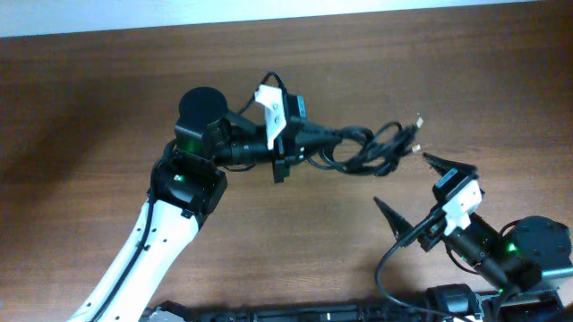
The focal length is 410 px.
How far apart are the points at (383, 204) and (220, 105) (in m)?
0.269
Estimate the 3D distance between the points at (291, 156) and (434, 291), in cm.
38.9
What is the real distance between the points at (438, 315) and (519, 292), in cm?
26.0
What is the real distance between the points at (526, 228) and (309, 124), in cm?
28.5
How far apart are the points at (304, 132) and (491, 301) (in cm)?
30.7
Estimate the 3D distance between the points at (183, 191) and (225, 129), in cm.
9.1
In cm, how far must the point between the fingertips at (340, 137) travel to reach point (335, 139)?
1.1
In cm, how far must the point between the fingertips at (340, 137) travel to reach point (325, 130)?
2.9
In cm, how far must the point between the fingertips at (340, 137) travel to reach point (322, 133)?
3.4
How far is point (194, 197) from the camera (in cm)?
49.6
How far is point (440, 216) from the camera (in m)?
0.534
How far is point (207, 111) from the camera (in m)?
0.473
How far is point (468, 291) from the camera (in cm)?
70.1
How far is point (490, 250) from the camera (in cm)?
51.9
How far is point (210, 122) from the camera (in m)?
0.466
